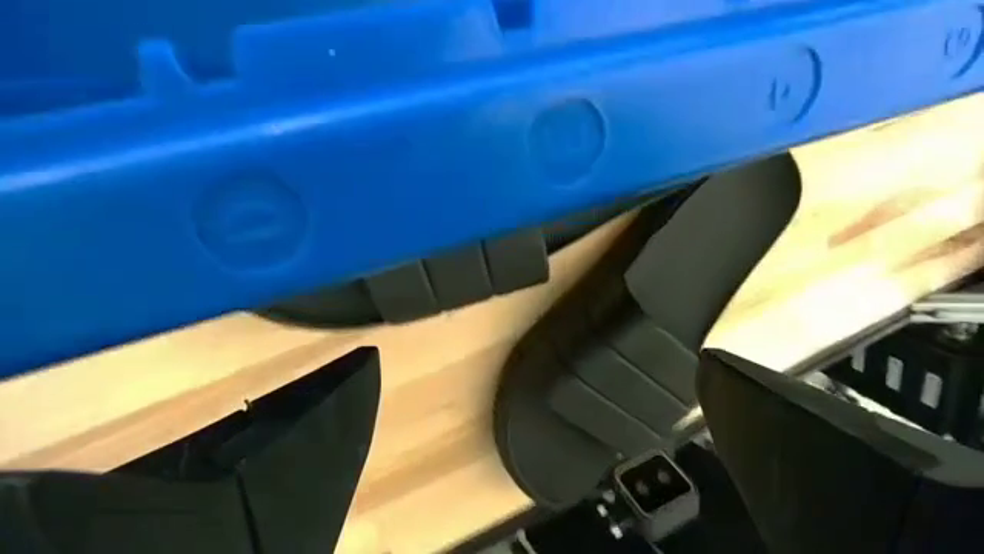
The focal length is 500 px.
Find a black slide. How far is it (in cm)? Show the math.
Position in the image: (595, 394)
Edges: (513, 476), (797, 173)
Size in the image = √((797 − 513)² + (476 − 173)²) = 415 px
Actual size ≈ 22.5 cm
Depth = focal length × actual size / size in the image = 500 × 22.5 / 415 = 27.1 cm
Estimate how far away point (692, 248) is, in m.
0.257
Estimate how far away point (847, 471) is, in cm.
6.7
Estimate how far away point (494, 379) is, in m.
0.266
